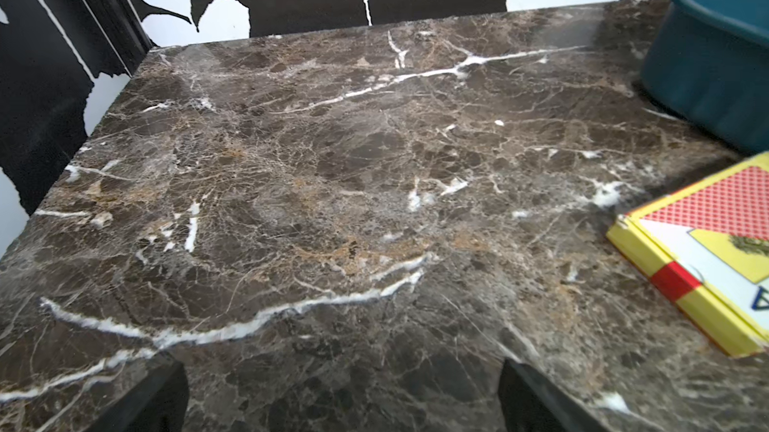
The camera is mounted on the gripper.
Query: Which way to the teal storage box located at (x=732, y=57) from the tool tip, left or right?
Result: right
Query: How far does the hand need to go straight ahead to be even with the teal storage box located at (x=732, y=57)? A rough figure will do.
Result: 14 cm.
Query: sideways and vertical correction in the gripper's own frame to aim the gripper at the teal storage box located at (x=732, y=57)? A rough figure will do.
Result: Right by 22 cm / up by 7 cm.
